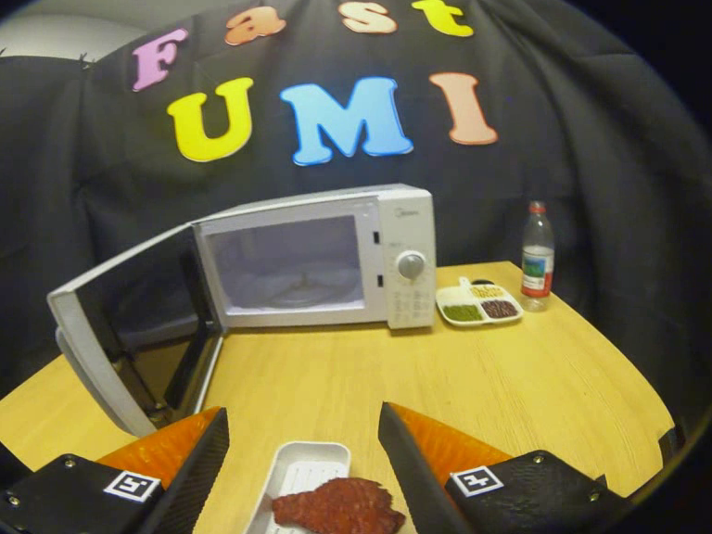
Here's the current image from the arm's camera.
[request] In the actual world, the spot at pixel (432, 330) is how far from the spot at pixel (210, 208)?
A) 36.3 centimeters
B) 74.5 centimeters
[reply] B
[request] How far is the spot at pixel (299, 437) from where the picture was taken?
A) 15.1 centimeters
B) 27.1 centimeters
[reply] B
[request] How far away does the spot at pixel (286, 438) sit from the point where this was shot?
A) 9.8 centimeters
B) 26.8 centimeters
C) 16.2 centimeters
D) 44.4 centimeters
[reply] B
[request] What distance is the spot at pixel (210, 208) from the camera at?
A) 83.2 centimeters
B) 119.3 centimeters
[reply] A
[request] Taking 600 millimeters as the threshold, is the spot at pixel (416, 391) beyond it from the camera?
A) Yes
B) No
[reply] B
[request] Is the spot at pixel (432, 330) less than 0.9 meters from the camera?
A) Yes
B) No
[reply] A
